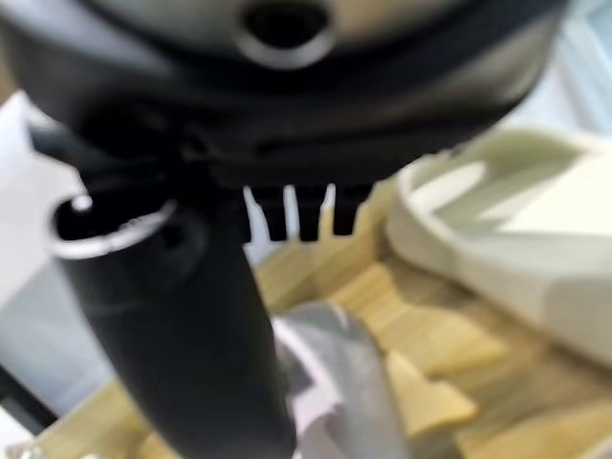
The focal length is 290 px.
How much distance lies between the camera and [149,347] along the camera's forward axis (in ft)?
0.234

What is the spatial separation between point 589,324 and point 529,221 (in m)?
0.058

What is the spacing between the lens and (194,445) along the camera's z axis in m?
0.090

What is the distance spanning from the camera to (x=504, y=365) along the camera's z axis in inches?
4.61

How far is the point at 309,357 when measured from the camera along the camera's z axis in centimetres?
13.7

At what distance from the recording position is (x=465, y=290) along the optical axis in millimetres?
163

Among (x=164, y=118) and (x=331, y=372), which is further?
(x=331, y=372)

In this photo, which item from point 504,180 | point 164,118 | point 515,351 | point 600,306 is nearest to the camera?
point 164,118

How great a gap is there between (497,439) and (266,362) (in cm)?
8.7

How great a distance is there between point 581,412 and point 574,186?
0.316 feet

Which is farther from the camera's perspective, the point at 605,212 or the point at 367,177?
the point at 605,212

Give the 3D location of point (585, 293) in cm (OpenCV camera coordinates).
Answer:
(8.9, 1.7, 9.0)

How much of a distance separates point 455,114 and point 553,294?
87 mm

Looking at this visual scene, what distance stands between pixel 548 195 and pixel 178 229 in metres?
0.164

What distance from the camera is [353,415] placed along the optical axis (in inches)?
4.94

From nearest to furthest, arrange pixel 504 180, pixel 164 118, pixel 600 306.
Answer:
pixel 164 118 → pixel 600 306 → pixel 504 180

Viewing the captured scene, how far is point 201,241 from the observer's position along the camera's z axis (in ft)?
0.223

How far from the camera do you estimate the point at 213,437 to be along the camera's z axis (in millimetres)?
91

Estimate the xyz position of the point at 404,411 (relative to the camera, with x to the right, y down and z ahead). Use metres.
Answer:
(0.046, 0.079, 0.130)

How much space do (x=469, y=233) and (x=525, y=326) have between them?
1.99 inches

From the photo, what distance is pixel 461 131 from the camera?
0.054 m

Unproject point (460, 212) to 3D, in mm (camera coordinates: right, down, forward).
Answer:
(95, -15, 175)

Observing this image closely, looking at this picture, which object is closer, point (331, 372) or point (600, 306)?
point (600, 306)
